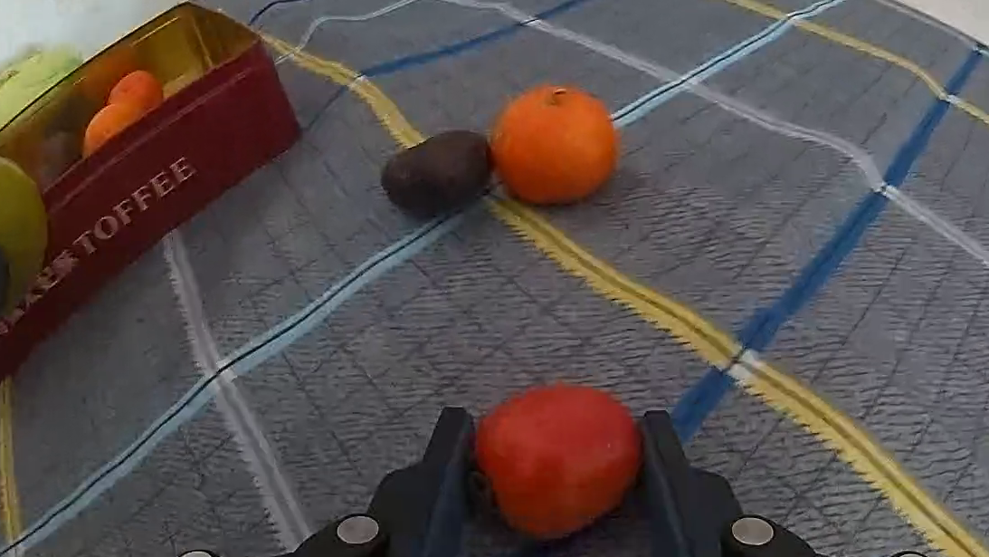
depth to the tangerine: 16.7 cm
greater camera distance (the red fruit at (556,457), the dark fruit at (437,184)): the dark fruit
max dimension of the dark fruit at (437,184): 3.8 cm
